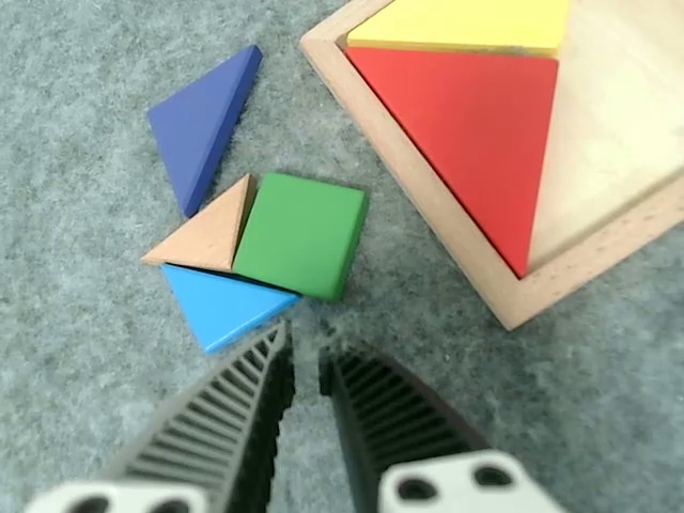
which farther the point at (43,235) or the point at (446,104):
The point at (43,235).
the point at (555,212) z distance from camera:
5.6 inches.
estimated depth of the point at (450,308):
5.8 inches.
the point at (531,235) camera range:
5.5 inches.
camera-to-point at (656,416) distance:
5.1 inches.
